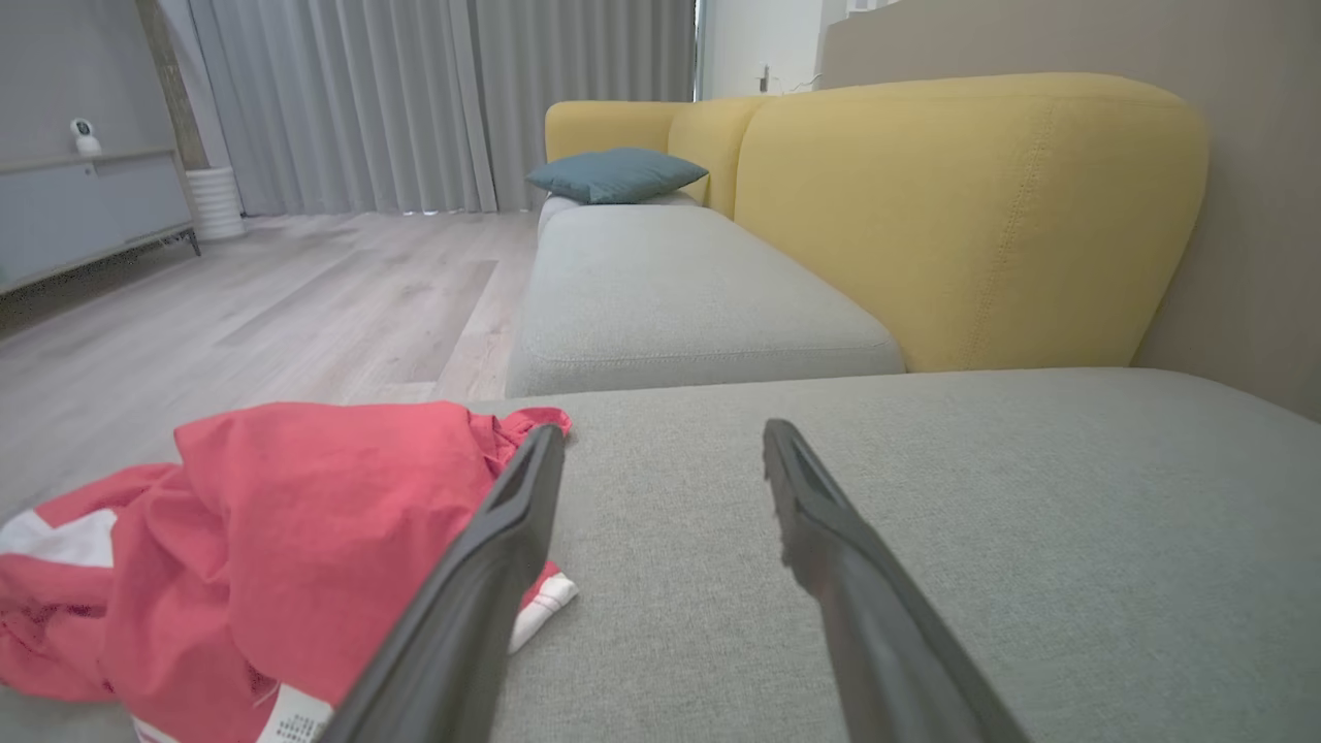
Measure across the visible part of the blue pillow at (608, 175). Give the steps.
Real size ≈ 63.1 cm
Opposite edges: (527, 175), (703, 175)
Apparent size = 703 - 527 = 176 px
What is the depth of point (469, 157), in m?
3.356
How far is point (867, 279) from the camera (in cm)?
86.7
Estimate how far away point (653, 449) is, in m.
0.392
